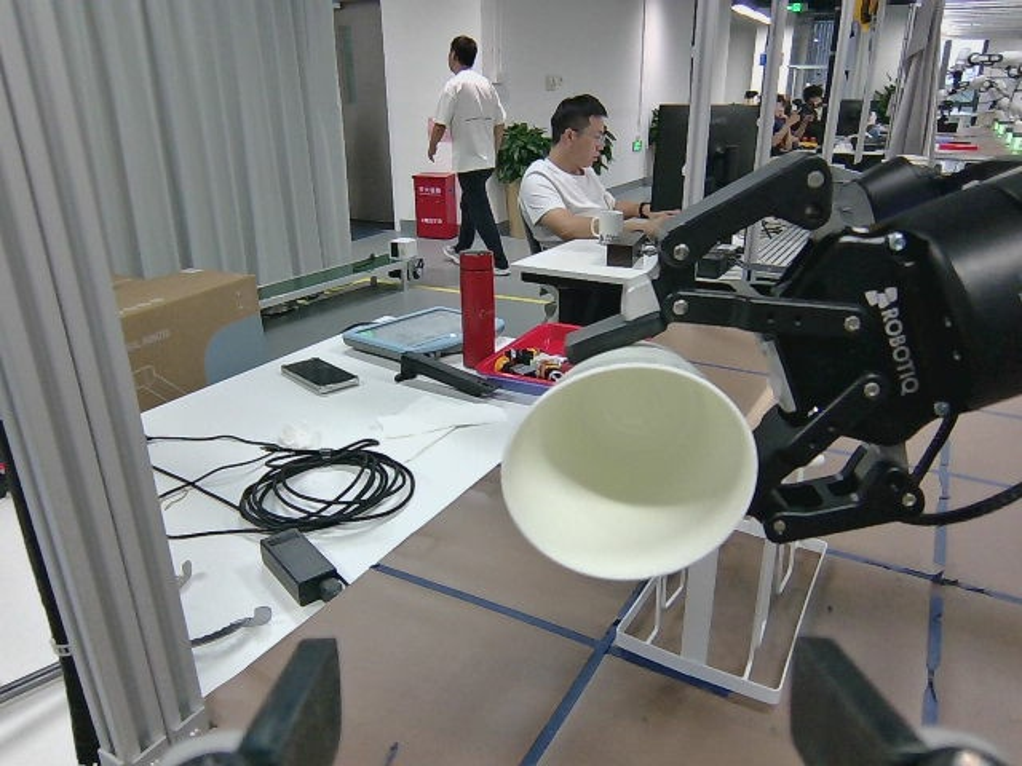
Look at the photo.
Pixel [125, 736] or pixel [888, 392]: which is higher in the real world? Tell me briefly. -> The one that's higher is pixel [888, 392].
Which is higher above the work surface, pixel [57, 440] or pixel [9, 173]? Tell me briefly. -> Of pixel [57, 440] and pixel [9, 173], pixel [9, 173] is higher.
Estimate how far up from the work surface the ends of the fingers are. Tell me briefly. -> To bring its tips level with the work surface, the hand must descend 303 mm.
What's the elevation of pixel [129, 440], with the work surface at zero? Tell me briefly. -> Pixel [129, 440] is 236 mm above the work surface.
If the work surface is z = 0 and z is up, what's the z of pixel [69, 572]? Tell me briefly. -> Pixel [69, 572] is 175 mm above the work surface.
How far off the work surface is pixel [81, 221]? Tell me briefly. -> Pixel [81, 221] is 362 mm above the work surface.
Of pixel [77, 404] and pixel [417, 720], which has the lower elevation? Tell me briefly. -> The one that's lower is pixel [417, 720].
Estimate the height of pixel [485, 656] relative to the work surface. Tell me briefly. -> Relative to the work surface, the height of pixel [485, 656] is 0 mm.
